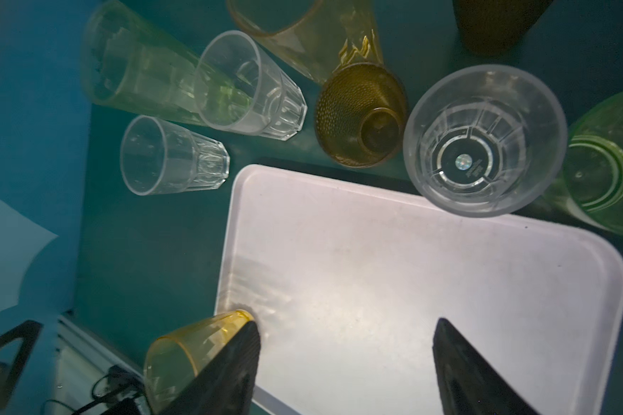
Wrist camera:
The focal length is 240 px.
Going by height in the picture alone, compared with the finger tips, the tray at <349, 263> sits higher.
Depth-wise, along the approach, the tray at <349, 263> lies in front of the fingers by 0.144 m.
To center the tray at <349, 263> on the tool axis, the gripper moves 0.008 m to the right and 0.085 m down.
